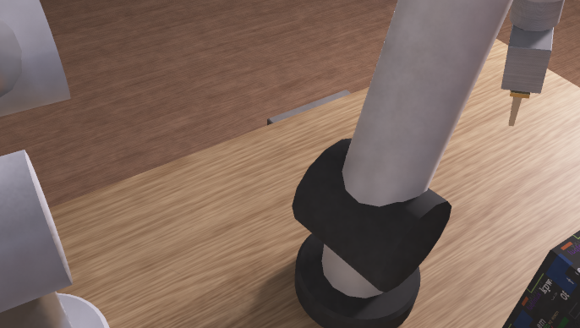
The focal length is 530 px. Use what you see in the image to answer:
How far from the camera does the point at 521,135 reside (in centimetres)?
79.3

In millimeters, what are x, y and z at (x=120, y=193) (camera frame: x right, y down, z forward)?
(-215, 37, 676)

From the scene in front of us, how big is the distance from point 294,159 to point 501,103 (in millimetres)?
365

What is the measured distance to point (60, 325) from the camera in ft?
1.458

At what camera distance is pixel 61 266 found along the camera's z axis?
356 millimetres

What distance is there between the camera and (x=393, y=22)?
398 millimetres

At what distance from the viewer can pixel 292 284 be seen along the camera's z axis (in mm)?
589

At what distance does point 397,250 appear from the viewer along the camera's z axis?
44.5 cm

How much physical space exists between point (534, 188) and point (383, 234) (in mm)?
369

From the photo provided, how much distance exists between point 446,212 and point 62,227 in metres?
0.439

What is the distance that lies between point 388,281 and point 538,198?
33.4 cm

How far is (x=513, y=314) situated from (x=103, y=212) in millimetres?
469

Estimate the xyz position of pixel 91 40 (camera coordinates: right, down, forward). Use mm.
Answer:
(-977, -610, 2626)

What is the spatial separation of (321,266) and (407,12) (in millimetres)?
291

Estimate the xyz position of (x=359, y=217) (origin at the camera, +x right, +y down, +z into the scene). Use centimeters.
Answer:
(6.0, 4.6, 45.8)

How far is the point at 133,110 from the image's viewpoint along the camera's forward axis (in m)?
2.245

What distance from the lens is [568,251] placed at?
37.5cm

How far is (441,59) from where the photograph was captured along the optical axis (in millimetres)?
378
